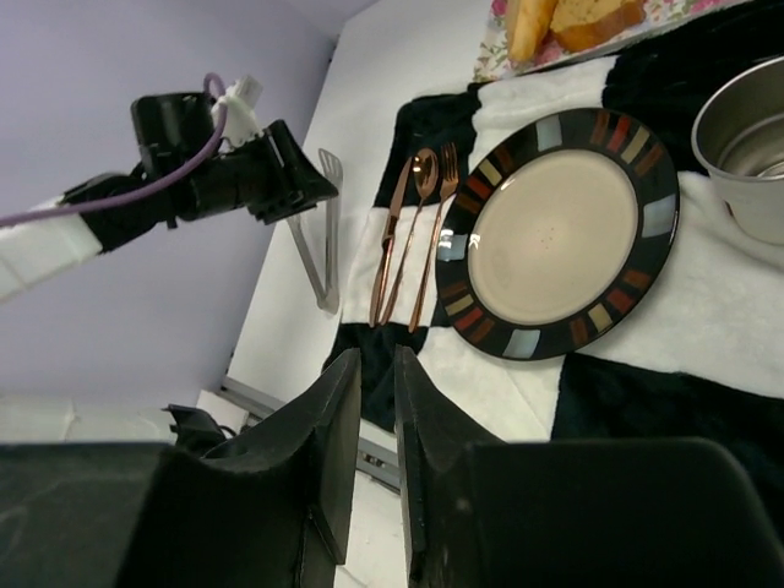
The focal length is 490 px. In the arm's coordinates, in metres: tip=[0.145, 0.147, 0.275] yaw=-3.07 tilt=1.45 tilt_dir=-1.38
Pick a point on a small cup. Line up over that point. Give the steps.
Small cup: at (739, 125)
Where the gripper would land: (670, 466)
Gap right in the image ≈ 0.107 m
Gap up in the image ≈ 0.170 m
Image right, in the arm's axes = (cos(yaw), sin(yaw)) = (cos(-3.07), sin(-3.07)) = (-0.997, -0.072)
Image up, in the arm's axes = (-sin(yaw), cos(yaw)) = (0.072, -0.997)
Move = gap right × image right + gap up × image up = 0.107 × (-0.997, -0.072) + 0.170 × (0.072, -0.997) = (-0.094, -0.177) m
Target = tip + move = (0.145, 0.147) + (-0.094, -0.177) = (0.051, -0.030) m
Length of the move = √((-0.094)² + (-0.177)²) = 0.200 m
Lined up to begin with (within 0.02 m)? 0.200 ≥ 0.02, so no
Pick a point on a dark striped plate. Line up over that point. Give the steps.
Dark striped plate: at (559, 227)
Where the gripper would land: (670, 466)
Gap right in the image ≈ -0.031 m
Gap up in the image ≈ 0.199 m
Image right, in the arm's axes = (cos(yaw), sin(yaw)) = (cos(-3.07), sin(-3.07)) = (-0.997, -0.072)
Image up, in the arm's axes = (-sin(yaw), cos(yaw)) = (0.072, -0.997)
Move = gap right × image right + gap up × image up = -0.031 × (-0.997, -0.072) + 0.199 × (0.072, -0.997) = (0.045, -0.196) m
Target = tip + move = (0.145, 0.147) + (0.045, -0.196) = (0.190, -0.049) m
Length of the move = √(0.045² + (-0.196)²) = 0.201 m
Lined up to begin with (within 0.02 m)? 0.201 ≥ 0.02, so no
